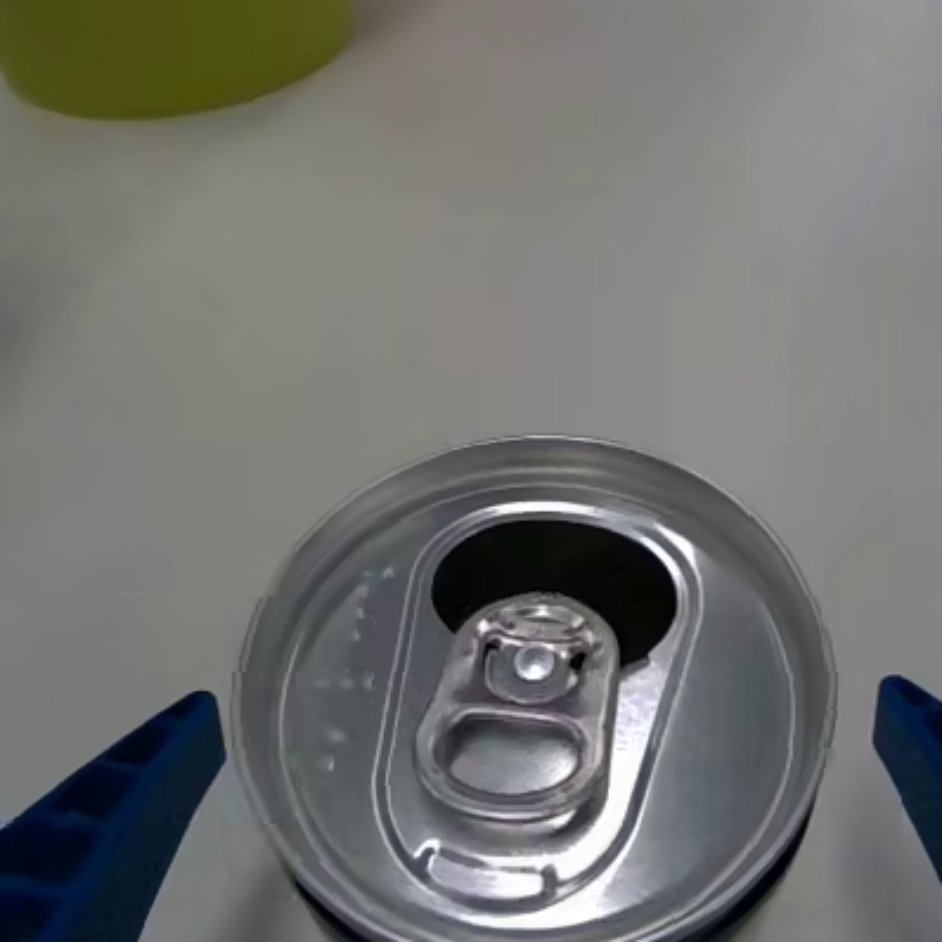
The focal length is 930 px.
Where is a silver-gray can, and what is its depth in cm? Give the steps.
Pixel: (543, 772)
Edges: (244, 650), (770, 889)
Size in the image = √((770 - 244)² + (889 - 650)²) = 578 px
Real size ≈ 4.9 cm
Distance from the camera = focal length × real size / size in the image = 930 × 4.9 / 578 = 7.9 cm
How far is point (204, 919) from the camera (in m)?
0.17
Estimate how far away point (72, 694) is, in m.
0.20
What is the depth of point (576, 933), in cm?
6.9
